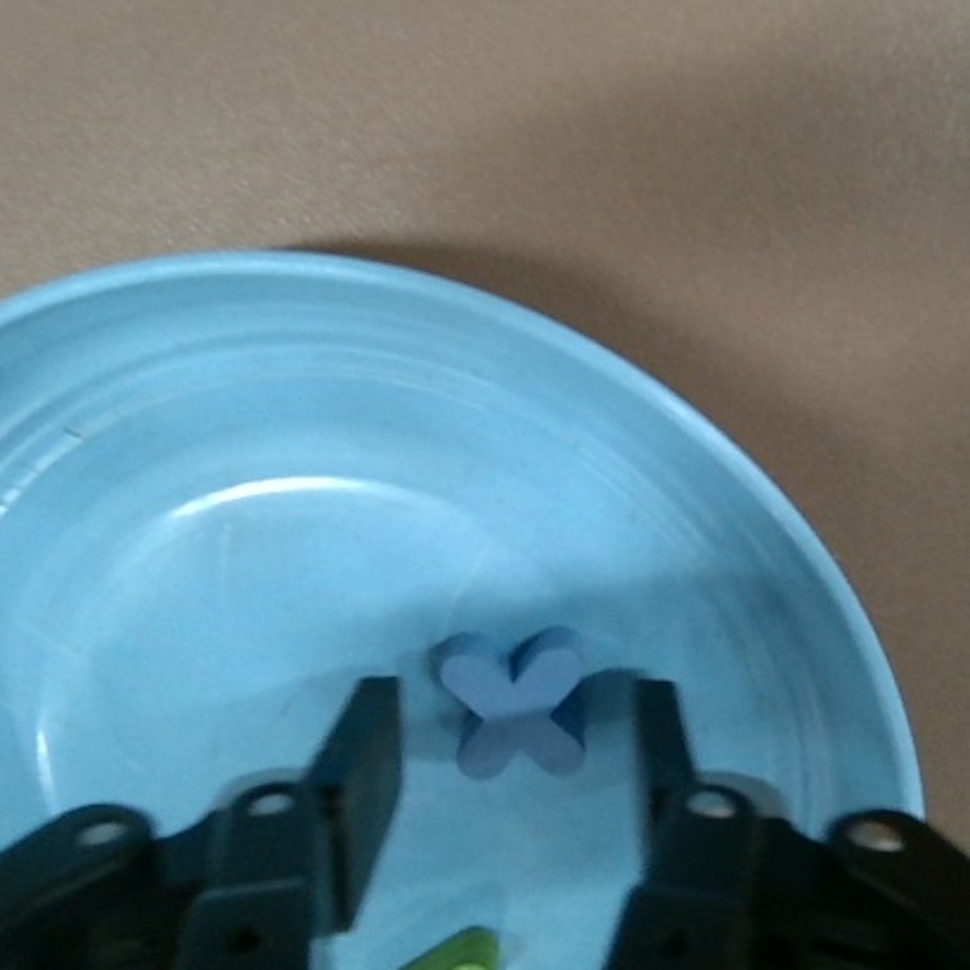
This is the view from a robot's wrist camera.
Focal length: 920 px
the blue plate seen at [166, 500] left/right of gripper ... left
